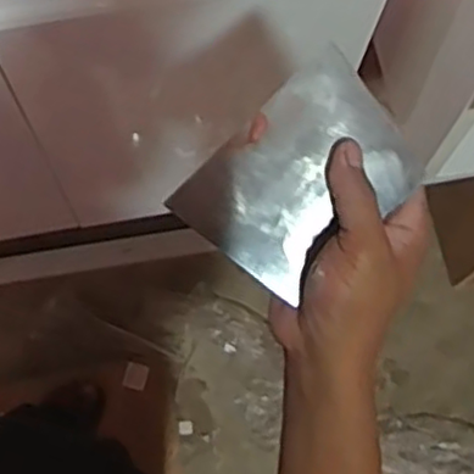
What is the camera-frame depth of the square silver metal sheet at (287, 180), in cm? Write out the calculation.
Edge pixels: (227, 257), (383, 105)
Physical span across the view ≈ 11.5 cm
Span in the image = √((383 − 227)² + (257 − 105)²) = 218 px
Focal length ≈ 790 px
Depth = focal length × physical span / span in the image = 790 × 11.5 / 218 = 41.7 cm
